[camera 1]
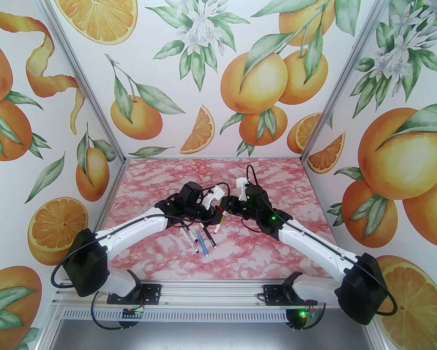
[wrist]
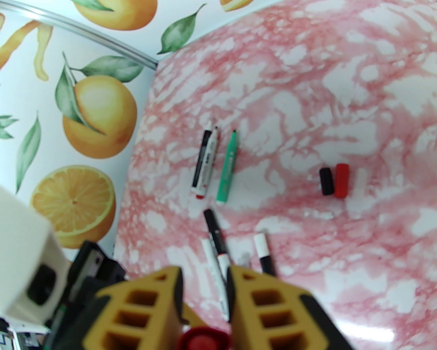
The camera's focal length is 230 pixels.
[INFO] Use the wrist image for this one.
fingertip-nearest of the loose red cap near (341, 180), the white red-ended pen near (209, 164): The loose red cap
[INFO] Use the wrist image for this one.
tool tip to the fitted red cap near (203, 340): 0.035 meters
